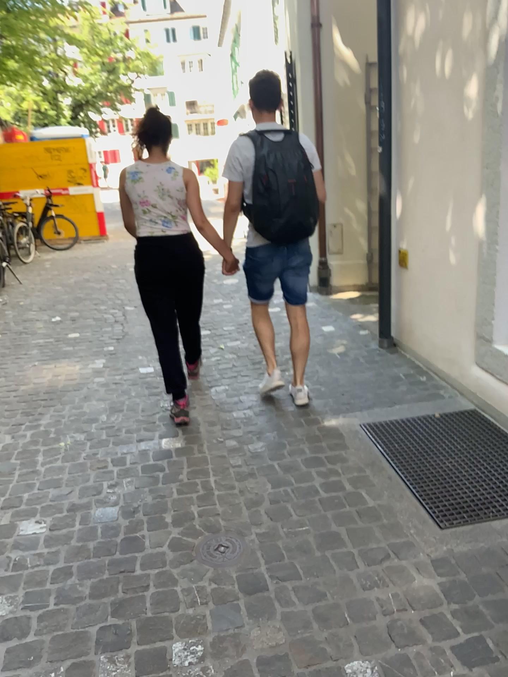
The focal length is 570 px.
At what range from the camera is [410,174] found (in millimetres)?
3557

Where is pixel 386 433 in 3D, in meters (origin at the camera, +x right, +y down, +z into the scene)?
(0.67, 0.49, 2.88)

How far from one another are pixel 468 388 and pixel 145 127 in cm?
223

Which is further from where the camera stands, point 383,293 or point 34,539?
point 383,293

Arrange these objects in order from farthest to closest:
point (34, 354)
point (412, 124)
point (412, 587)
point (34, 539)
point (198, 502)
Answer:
point (34, 354), point (412, 124), point (198, 502), point (34, 539), point (412, 587)

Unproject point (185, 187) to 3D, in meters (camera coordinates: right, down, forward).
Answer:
(-0.37, -0.79, 3.03)

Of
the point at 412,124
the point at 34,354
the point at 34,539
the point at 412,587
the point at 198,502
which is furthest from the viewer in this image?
the point at 34,354

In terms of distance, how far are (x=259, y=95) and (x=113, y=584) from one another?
2.36 m

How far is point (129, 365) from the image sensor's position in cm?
414

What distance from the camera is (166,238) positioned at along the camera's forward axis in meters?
3.02

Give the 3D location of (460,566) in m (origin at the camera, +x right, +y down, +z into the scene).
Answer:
(0.70, 0.78, 1.95)

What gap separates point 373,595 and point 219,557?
56cm

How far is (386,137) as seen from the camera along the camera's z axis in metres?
3.74

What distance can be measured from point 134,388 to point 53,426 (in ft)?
2.07

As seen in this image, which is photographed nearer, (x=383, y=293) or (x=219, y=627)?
(x=219, y=627)

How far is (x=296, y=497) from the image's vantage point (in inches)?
95.0

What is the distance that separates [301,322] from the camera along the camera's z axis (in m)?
3.24

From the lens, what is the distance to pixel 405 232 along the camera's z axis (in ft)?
12.3

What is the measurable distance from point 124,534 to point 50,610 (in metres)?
0.41

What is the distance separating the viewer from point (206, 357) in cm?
430

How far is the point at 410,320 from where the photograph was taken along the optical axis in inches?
151

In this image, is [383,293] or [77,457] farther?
[383,293]

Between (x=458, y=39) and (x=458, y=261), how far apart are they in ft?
3.63
